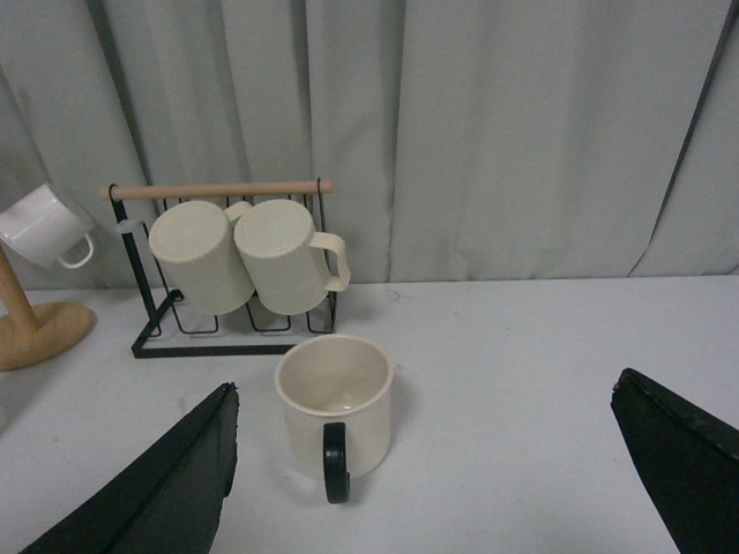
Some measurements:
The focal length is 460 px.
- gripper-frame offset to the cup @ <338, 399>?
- Left by 3.9cm, down by 25.2cm, forward by 25.3cm
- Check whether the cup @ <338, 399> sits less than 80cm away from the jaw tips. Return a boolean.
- True
